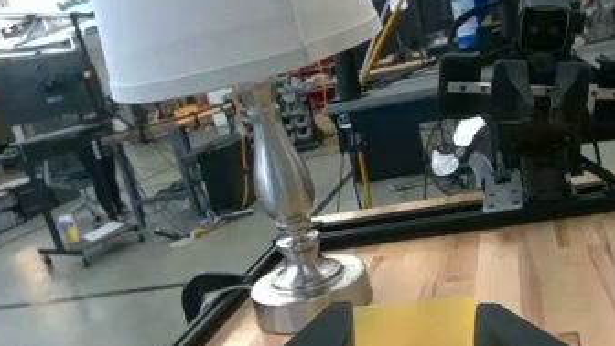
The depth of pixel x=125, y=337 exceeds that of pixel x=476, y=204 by 1.74 metres.
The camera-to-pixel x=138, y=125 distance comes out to 3.86 metres.
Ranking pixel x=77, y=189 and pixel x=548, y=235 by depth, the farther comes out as pixel x=77, y=189.
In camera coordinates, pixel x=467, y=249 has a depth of 0.49 metres.
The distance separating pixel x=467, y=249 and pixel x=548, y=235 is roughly 0.07 metres.
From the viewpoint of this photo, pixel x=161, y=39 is 0.43 metres away.
